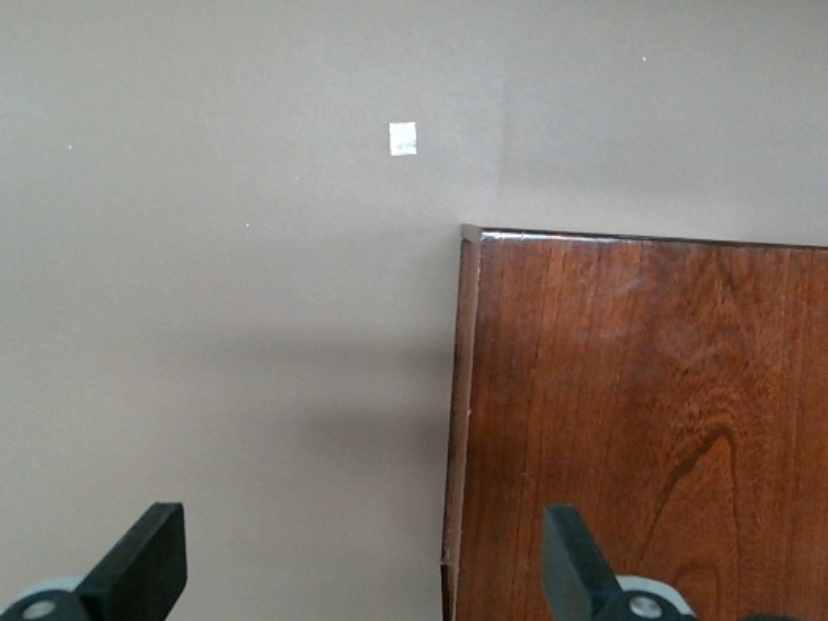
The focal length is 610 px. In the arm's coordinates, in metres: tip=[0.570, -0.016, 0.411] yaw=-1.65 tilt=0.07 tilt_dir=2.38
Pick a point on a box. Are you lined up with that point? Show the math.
Box: pixel (679, 440)
Spot straight below the gripper: (410, 295)
Gap right in the image ≈ 0.170 m
Gap up in the image ≈ -0.063 m
Image right, in the arm's axes = (cos(yaw), sin(yaw)) = (cos(-1.65), sin(-1.65)) = (-0.079, -0.997)
Image up, in the arm's axes = (-sin(yaw), cos(yaw)) = (0.997, -0.079)
Move = gap right × image right + gap up × image up = 0.170 × (-0.079, -0.997) + (-0.063) × (0.997, -0.079) = (-0.076, -0.165) m
Target = tip + move = (0.570, -0.016) + (-0.076, -0.165) = (0.494, -0.181) m
Distance to move = √((-0.076)² + (-0.165)²) = 0.182 m
Lined up (within 0.02 m)? 0.182 ≥ 0.02, so no
